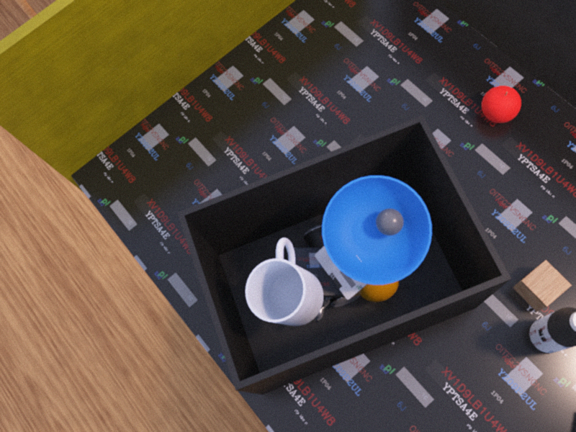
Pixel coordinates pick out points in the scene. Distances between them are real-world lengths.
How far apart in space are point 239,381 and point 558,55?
0.913 meters

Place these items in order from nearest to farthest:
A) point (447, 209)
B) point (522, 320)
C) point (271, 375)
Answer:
point (271, 375)
point (447, 209)
point (522, 320)

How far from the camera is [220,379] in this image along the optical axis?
1635 mm

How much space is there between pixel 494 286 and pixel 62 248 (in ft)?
4.914

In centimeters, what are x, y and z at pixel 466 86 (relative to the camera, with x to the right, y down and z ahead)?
(33.8, -24.6, 105.7)

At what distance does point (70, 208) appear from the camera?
1873 millimetres

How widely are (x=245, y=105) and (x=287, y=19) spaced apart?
0.215 meters

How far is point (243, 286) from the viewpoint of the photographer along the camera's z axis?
3.194ft

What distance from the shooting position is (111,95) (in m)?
1.002

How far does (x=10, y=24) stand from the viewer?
2164 millimetres

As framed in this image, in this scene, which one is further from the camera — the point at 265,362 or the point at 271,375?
the point at 265,362

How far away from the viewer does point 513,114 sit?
982 mm

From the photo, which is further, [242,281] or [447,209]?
[242,281]

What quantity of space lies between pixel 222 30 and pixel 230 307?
542 millimetres

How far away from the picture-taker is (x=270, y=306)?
83.3 centimetres

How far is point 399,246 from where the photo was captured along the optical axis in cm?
82.4

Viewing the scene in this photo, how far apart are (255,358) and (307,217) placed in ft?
0.850

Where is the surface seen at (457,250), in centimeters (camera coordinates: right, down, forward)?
(26.3, 5.3, 86.5)

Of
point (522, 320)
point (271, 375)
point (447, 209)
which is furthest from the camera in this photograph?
point (522, 320)

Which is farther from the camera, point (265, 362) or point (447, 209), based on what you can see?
point (265, 362)

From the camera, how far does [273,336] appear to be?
939 mm

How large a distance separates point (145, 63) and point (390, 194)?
1.666 feet

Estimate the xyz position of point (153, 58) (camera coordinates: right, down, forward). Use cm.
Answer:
(-24.4, -28.4, 100.6)
